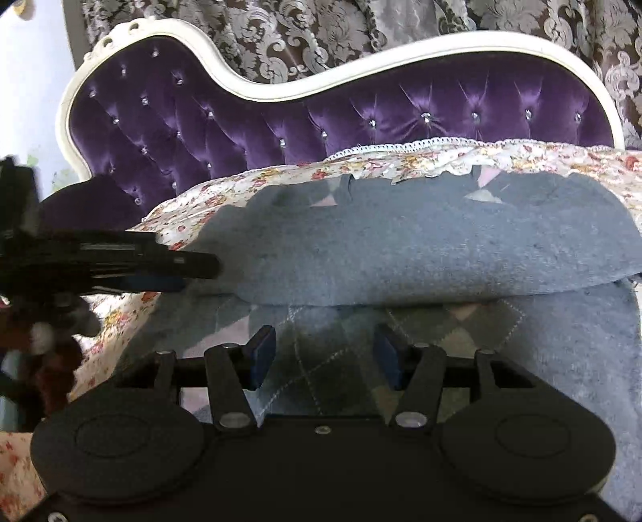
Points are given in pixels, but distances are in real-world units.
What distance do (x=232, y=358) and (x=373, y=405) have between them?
6.5 cm

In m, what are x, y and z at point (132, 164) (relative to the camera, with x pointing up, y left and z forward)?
(0.232, 0.455, 0.574)

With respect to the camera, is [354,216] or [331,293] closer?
[331,293]

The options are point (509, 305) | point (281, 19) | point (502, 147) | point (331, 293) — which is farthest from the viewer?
point (281, 19)

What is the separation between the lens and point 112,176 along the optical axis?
0.56 metres

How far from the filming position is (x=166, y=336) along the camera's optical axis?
20.5cm

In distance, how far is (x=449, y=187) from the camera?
277 millimetres

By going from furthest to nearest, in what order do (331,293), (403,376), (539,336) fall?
(331,293), (539,336), (403,376)

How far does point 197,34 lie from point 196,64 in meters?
0.08

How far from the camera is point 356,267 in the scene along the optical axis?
210mm

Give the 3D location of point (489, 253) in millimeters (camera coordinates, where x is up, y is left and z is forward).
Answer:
(6, -106, 174)

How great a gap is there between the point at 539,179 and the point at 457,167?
0.369ft

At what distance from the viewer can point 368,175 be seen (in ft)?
1.25

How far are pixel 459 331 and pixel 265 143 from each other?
53.5cm

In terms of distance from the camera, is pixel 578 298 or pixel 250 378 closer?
pixel 250 378

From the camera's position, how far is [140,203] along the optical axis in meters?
0.61

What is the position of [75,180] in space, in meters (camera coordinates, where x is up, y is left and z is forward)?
(0.209, 0.640, 0.544)

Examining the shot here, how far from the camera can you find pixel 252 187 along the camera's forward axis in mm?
456

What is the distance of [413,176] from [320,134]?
245mm

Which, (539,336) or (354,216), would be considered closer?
(539,336)

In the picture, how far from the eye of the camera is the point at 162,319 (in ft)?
0.74

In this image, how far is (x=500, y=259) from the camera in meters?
0.17

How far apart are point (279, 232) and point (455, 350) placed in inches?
8.03
